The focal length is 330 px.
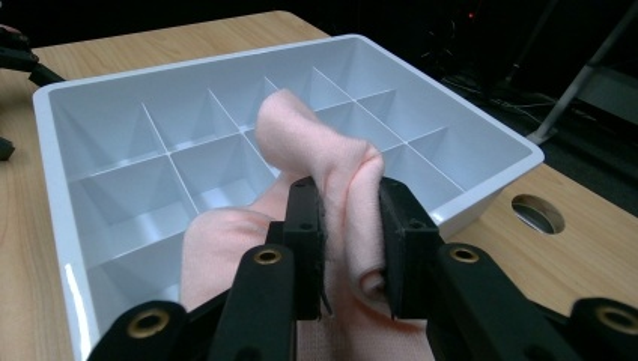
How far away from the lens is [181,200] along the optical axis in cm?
26.9

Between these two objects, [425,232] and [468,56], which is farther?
[468,56]

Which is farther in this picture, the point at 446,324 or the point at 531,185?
the point at 531,185

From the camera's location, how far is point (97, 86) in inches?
10.02

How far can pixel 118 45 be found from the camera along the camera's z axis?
0.468 m

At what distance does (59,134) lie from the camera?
214mm

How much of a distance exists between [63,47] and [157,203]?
0.354 m

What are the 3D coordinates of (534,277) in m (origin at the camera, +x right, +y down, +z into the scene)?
(0.177, 0.080, 0.265)

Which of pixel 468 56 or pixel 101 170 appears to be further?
pixel 468 56

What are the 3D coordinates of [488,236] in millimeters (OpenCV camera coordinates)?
(151, 50, 290)

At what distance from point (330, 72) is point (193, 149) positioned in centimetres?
19.7

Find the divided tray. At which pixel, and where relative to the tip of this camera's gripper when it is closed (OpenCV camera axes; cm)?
[53, 151], offset (-16.9, -2.4, 8.4)

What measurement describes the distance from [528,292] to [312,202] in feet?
0.825

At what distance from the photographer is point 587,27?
1540 millimetres

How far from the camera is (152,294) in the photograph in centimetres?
21.8

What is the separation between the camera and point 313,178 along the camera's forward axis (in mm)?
103

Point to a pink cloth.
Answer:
(331, 167)

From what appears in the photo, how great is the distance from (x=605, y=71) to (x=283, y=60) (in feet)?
5.019

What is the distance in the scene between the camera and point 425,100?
32.0 centimetres
